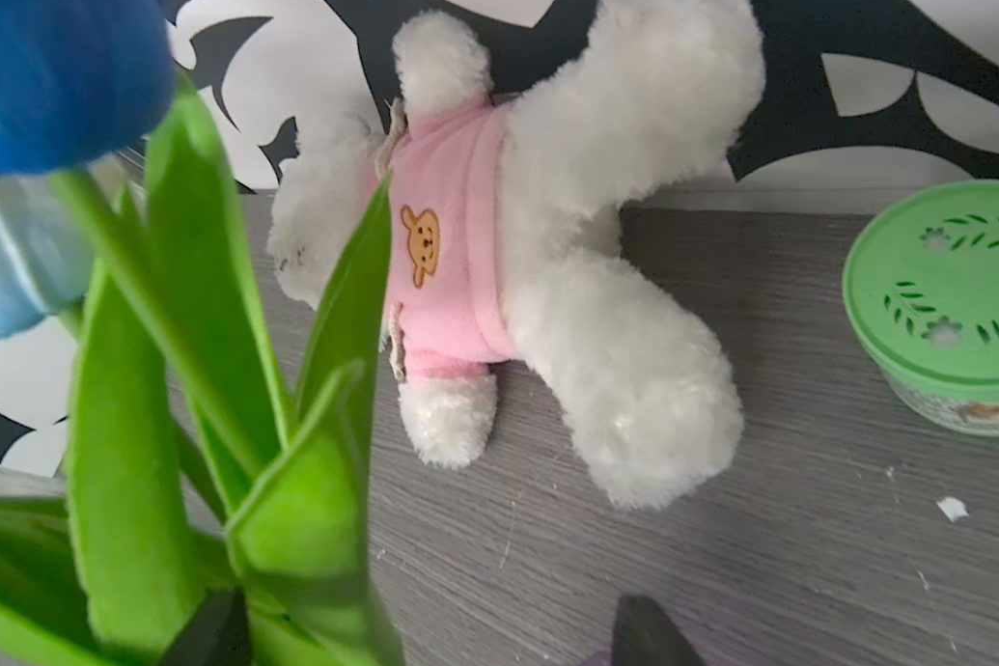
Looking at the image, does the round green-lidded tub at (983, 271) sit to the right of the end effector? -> yes
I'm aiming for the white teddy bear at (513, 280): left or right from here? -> right
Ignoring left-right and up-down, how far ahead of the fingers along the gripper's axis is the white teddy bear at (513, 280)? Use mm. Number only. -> 191
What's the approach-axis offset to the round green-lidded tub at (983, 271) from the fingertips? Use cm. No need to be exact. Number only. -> 12
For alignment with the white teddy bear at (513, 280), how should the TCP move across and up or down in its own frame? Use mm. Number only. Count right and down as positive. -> [23, 50]
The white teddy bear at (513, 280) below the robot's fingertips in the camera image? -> no
